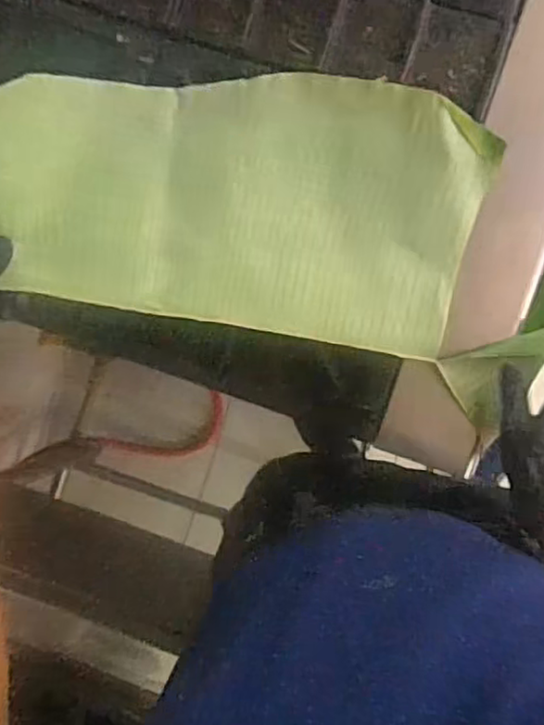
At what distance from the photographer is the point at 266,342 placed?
24.12 inches

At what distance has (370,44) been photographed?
57.5cm

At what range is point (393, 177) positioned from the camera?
0.572 metres

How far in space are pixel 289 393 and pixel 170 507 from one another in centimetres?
92.4

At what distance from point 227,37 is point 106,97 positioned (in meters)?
0.134

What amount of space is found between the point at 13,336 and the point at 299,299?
3.276 feet

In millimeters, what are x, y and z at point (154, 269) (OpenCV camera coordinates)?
(-96, -77, 547)

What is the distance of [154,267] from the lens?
54.7 cm

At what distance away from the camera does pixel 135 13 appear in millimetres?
624

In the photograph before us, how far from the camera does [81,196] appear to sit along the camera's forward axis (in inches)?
21.37

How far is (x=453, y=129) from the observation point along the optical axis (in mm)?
562

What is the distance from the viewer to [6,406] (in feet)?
4.660

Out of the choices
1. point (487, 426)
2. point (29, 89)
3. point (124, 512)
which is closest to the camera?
point (29, 89)

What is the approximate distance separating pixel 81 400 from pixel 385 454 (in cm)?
104.7

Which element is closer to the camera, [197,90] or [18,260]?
[18,260]

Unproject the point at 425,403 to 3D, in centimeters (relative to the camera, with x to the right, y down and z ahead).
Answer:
(14.3, 3.8, 59.2)

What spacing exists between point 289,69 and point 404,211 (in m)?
0.169

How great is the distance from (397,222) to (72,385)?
1.088 meters

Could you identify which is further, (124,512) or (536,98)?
(124,512)

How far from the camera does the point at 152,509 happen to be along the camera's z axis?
1.457 m

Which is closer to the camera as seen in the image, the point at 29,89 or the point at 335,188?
the point at 29,89

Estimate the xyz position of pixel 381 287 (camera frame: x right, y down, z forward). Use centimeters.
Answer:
(9.7, -6.6, 57.1)

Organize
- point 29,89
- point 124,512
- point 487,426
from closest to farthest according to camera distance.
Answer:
point 29,89 < point 487,426 < point 124,512
